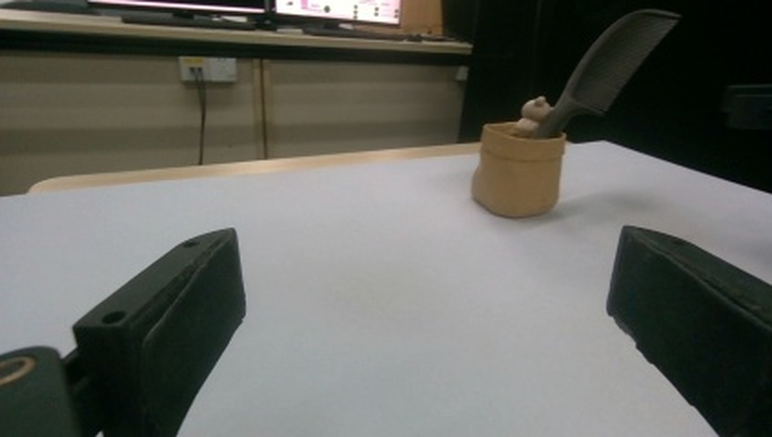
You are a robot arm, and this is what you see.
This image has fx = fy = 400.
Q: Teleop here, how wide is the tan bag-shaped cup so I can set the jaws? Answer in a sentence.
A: It measures about 7.4 cm.
